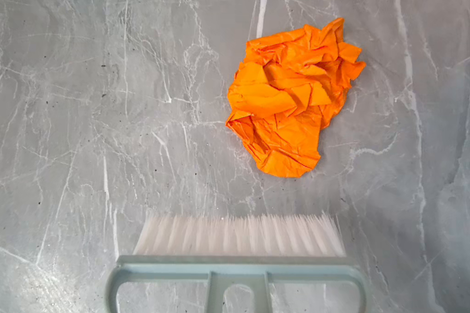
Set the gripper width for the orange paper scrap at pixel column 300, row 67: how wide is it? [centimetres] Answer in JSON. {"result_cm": 8.5}
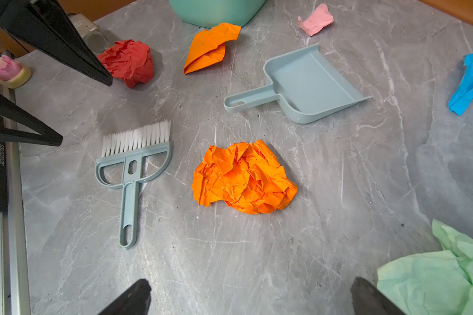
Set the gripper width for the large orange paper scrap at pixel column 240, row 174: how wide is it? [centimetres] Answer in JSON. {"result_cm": 11.4}
